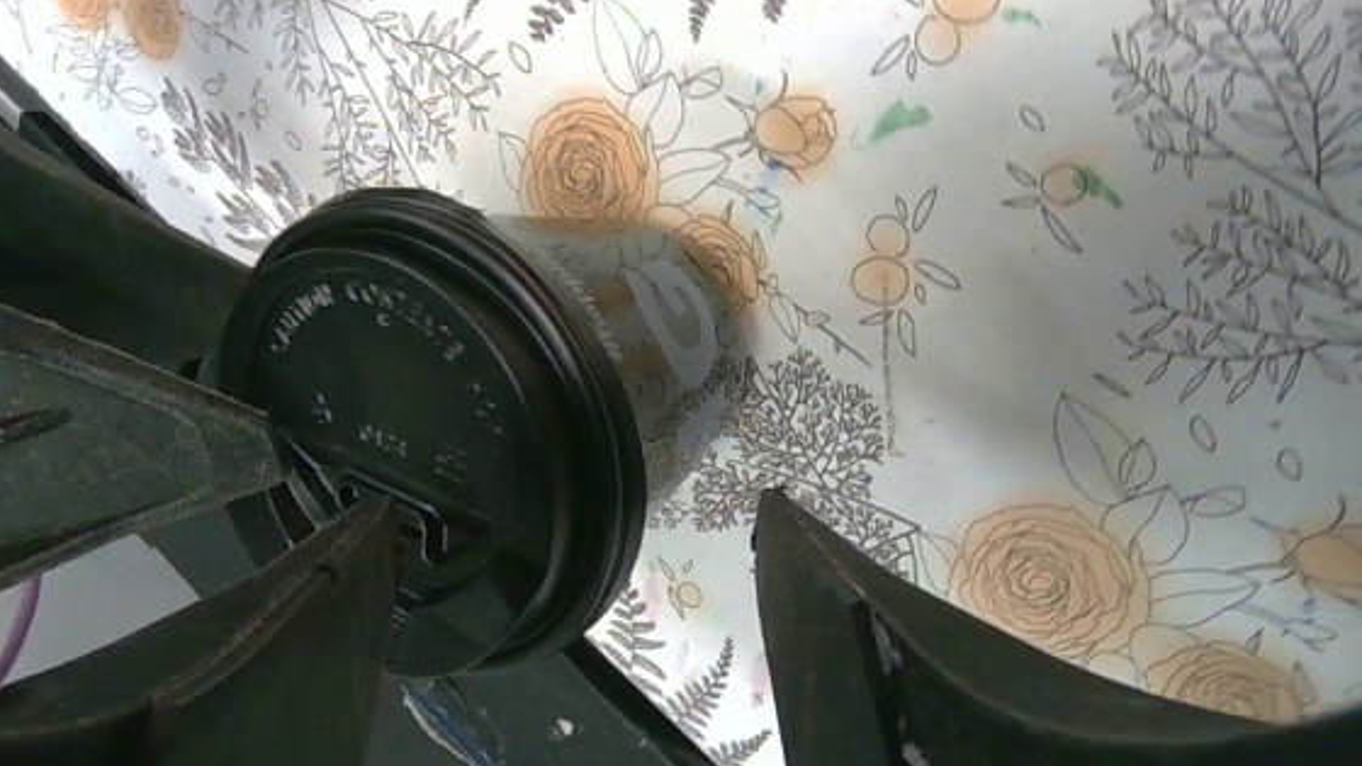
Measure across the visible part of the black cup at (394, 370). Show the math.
Real span ≈ 8.1 cm
Edge pixels: (250, 283), (644, 520)
Span in the image = √((644 - 250)² + (520 - 283)²) = 460 px
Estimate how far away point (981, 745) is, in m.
0.066
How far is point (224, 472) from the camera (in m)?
0.162
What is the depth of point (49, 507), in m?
0.155
